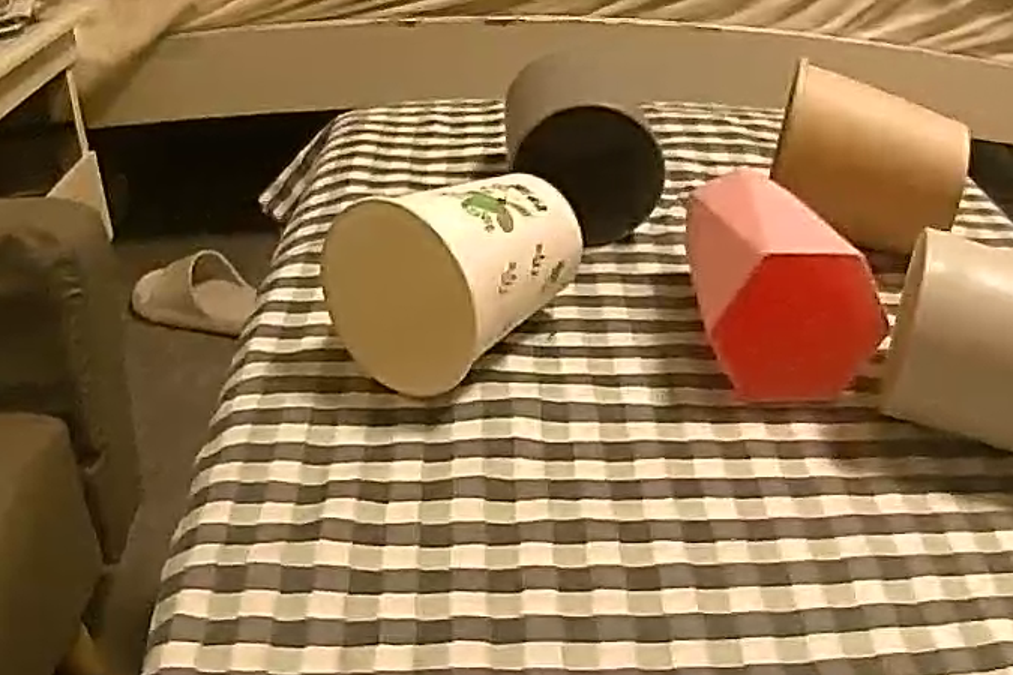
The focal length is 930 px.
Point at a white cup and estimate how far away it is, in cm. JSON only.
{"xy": [425, 279], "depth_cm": 29.6}
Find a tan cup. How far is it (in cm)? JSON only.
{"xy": [875, 164], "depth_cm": 37.0}
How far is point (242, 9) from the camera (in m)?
1.193
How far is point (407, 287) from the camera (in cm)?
30.3
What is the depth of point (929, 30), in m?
1.181
